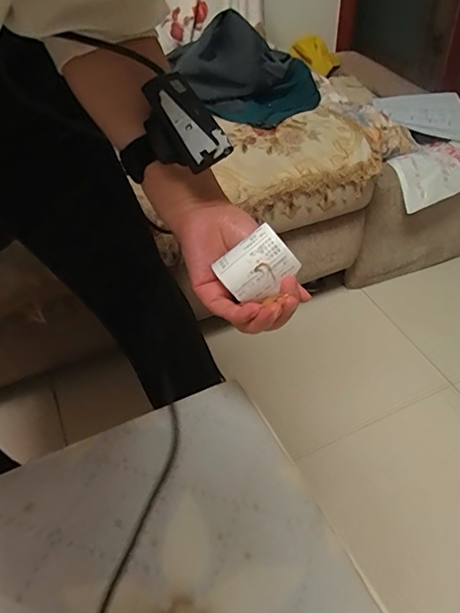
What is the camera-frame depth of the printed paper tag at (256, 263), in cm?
36.2
